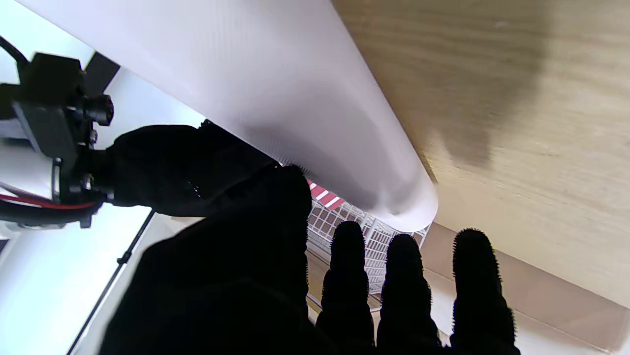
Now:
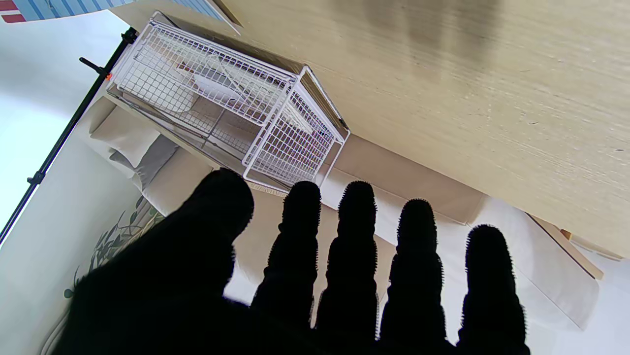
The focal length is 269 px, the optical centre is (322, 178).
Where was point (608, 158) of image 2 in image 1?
out of view
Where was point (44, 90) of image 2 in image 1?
hidden
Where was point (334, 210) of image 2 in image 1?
hidden
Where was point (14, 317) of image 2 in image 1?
out of view
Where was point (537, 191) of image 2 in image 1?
out of view
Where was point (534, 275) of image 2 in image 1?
out of view
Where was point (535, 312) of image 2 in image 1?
out of view
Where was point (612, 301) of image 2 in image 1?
out of view
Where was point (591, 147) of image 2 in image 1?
out of view
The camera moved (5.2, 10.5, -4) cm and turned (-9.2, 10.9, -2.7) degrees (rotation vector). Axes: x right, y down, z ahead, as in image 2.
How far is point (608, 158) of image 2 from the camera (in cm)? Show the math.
Match in image 1: out of view, so can't triangulate
Depth by eye ≈ 19.3 cm
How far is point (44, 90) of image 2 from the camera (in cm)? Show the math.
Match in image 1: hidden, so can't triangulate
Depth by eye ≈ 92.7 cm
